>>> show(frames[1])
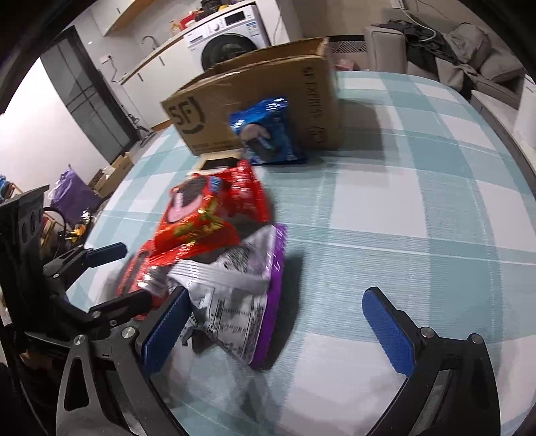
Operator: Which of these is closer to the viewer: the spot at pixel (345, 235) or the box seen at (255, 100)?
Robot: The spot at pixel (345, 235).
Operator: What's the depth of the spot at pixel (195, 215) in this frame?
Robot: Roughly 4.7 in.
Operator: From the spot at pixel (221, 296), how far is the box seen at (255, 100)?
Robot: Roughly 7.3 in.
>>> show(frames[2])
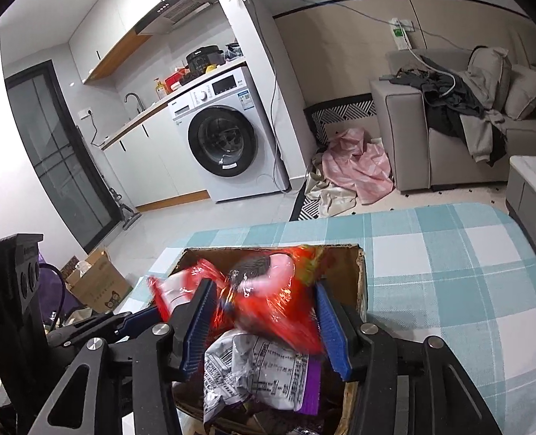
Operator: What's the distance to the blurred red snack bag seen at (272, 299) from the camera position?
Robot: Roughly 4.5 in.
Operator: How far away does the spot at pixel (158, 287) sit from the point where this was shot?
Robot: Roughly 6.3 in.
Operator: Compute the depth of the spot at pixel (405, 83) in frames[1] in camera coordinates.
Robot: Roughly 11.6 in.
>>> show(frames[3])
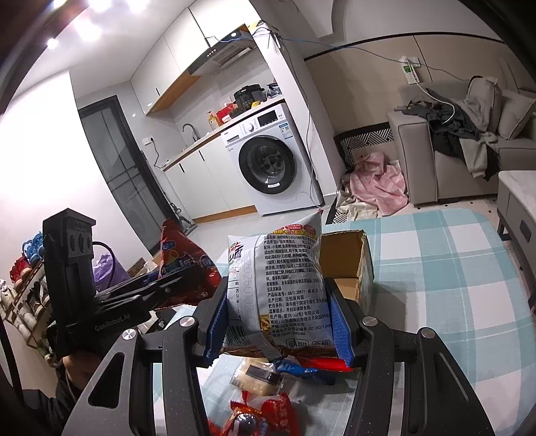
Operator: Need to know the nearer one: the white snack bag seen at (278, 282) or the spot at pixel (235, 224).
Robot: The white snack bag seen at (278, 282).
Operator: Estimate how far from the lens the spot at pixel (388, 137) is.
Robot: Roughly 66.1 in.
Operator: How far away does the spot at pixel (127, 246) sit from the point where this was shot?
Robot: Roughly 57.4 in.
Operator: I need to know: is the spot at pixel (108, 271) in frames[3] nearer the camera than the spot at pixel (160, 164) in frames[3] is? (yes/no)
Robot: Yes.
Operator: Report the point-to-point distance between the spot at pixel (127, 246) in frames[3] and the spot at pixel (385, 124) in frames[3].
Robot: Roughly 105.3 in.
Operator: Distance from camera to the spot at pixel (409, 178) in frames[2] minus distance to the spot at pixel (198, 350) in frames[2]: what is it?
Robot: Roughly 42.9 in.
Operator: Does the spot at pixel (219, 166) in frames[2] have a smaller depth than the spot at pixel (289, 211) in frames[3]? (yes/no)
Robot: Yes.
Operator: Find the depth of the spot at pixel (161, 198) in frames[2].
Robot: Roughly 94.2 in.
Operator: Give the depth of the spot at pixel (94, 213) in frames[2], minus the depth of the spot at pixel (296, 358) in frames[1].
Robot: 80.7 in.
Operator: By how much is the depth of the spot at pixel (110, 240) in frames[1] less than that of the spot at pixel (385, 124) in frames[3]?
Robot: 54.2 in.
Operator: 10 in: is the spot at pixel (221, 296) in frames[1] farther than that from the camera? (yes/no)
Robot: No.
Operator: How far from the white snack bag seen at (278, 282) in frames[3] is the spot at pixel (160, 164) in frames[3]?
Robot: Roughly 118.9 in.
